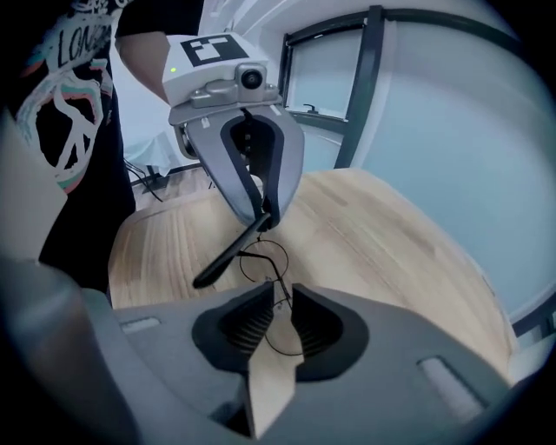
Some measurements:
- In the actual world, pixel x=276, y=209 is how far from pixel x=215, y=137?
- 8.7 cm
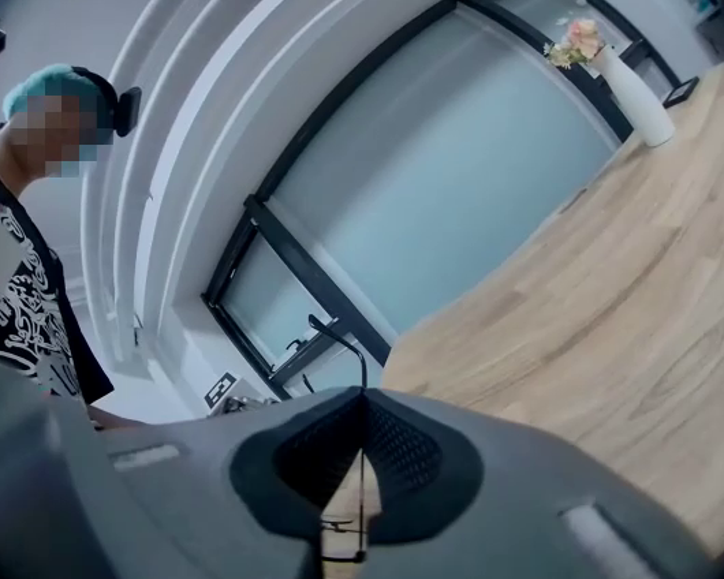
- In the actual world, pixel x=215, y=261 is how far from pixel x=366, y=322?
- 117.1 cm
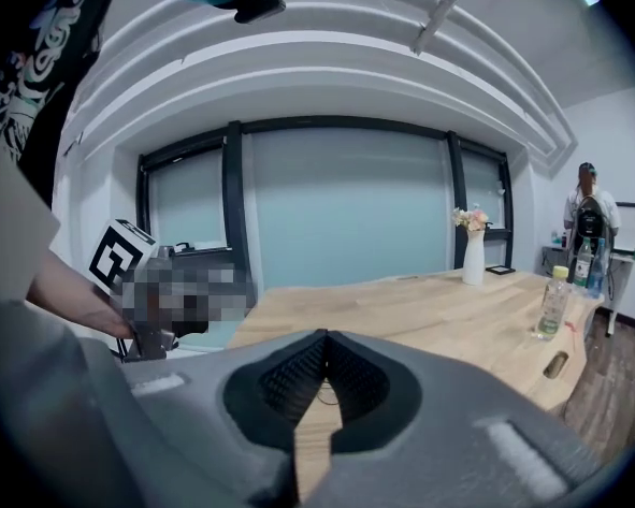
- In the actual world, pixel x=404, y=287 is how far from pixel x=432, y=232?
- 82.7 cm
